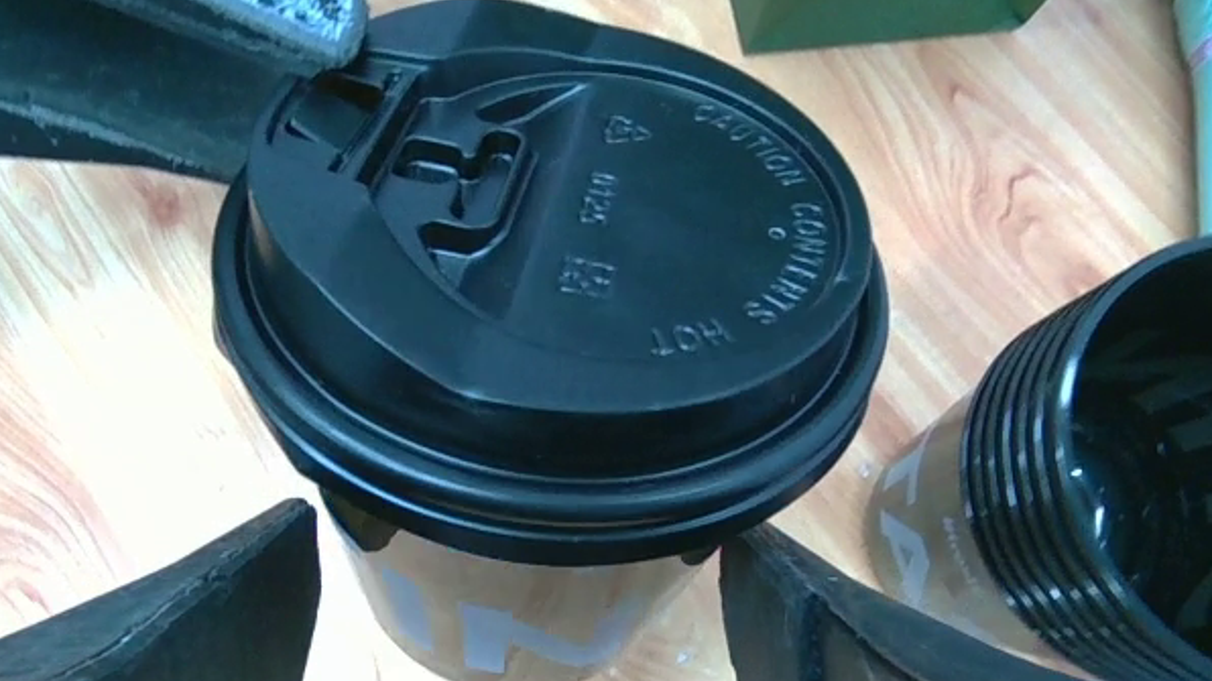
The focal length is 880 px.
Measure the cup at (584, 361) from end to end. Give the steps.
Actual span ≈ 7.8 cm
Opposite edges: (330, 73), (737, 533)
Span in pixels = √((737 - 330)² + (533 - 73)²) = 614 px
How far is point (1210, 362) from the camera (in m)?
0.198
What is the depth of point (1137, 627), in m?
0.150
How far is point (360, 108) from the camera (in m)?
0.114
